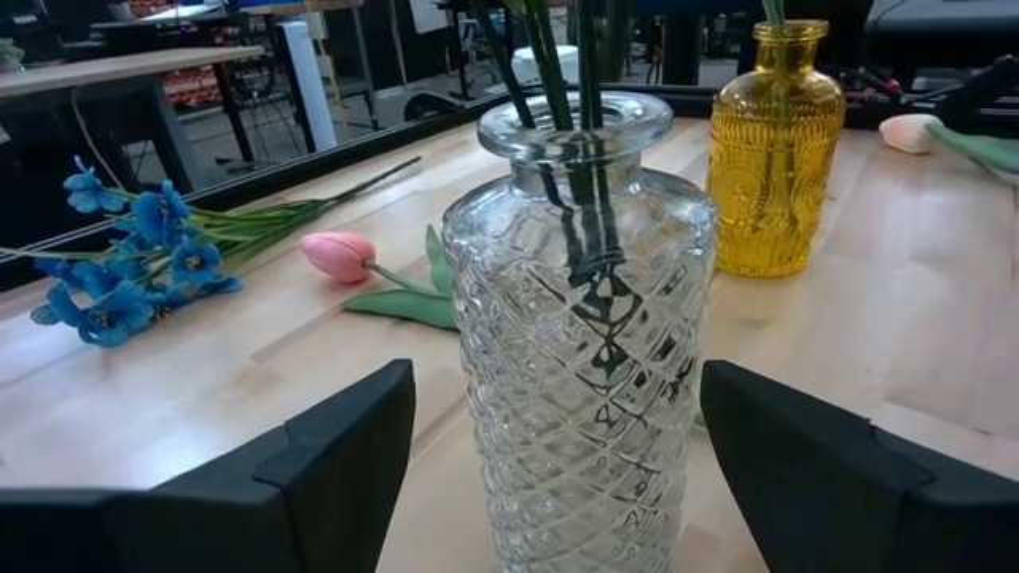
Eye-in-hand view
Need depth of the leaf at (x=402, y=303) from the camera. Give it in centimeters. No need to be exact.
29
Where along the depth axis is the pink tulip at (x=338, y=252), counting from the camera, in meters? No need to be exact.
0.31
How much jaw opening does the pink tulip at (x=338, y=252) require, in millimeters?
40
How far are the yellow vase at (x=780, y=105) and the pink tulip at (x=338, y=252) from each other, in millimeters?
256
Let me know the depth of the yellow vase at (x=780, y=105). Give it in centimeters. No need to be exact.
25
